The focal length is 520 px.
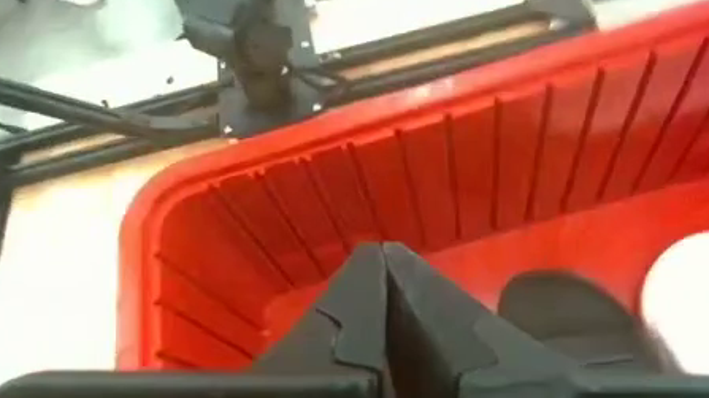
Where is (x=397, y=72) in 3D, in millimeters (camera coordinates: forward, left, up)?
(603, -49, 148)

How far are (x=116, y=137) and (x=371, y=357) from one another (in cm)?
64.1

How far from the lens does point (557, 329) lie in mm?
390

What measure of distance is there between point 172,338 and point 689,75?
14.60 inches

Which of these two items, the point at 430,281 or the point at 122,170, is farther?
the point at 122,170

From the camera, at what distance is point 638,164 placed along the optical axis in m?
0.43

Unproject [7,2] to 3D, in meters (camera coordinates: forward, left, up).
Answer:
(2.338, 1.651, 0.936)

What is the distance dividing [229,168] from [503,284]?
0.26 metres

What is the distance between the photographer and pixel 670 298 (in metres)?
0.39

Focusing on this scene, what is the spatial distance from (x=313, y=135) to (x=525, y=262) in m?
0.24

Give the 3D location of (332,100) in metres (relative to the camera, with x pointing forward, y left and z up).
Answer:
(0.601, 0.026, 0.115)

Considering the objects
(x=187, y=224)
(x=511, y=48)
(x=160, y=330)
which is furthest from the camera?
(x=511, y=48)

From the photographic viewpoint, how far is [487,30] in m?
0.61

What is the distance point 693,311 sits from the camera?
368mm

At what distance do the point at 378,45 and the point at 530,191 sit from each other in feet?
0.93

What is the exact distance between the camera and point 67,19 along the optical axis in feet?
7.16

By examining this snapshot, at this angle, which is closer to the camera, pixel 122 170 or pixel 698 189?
pixel 698 189

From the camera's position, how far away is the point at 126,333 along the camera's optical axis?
28.5 cm

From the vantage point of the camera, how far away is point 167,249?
33.3 cm

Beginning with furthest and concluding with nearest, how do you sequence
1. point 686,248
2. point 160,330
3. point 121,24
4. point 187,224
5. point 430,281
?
point 121,24
point 686,248
point 187,224
point 160,330
point 430,281

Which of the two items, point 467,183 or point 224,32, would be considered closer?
point 467,183

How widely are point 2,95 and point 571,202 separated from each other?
566mm

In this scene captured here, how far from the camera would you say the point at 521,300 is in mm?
415
